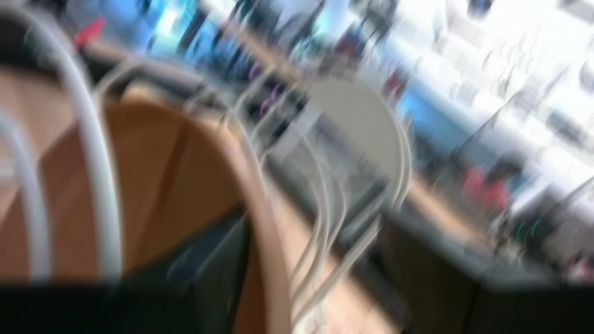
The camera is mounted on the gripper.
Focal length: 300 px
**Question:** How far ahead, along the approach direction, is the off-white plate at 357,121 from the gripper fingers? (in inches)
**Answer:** ~8.2in

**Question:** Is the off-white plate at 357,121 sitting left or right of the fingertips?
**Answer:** Right

